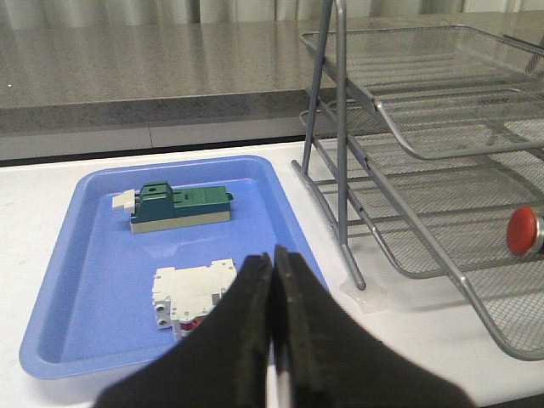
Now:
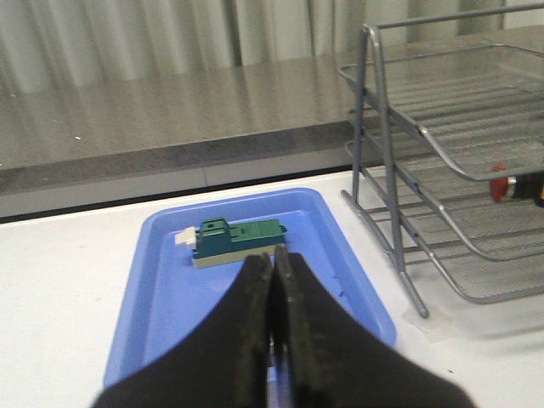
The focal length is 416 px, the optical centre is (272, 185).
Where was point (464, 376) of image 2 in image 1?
[394, 347]
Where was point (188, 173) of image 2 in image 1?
[132, 133]
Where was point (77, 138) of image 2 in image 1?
[9, 85]
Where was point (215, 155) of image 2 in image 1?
[163, 116]
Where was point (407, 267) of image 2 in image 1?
[349, 239]
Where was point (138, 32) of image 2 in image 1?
out of view
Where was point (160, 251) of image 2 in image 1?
[96, 212]
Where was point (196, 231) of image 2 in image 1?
[136, 194]
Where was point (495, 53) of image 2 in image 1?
[452, 33]
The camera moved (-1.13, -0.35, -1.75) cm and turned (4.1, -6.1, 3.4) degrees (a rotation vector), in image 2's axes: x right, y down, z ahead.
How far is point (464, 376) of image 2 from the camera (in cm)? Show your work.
In image 1: (394, 347)
Lens distortion: small
With the camera's turn undone = (394, 347) rotated by (-4.1, 6.1, -3.4) degrees = (460, 380)
Shift in x = 460 - 464 = -4 px, too small to triangulate
Depth ≈ 36.5 cm
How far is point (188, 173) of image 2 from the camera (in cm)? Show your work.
In image 1: (132, 133)
Lens distortion: small
With the camera's turn undone = (132, 133) rotated by (-4.1, 6.1, -3.4) degrees = (179, 171)
Shift in x = 179 - 188 = -9 px, too small to triangulate
Depth ≈ 72.5 cm
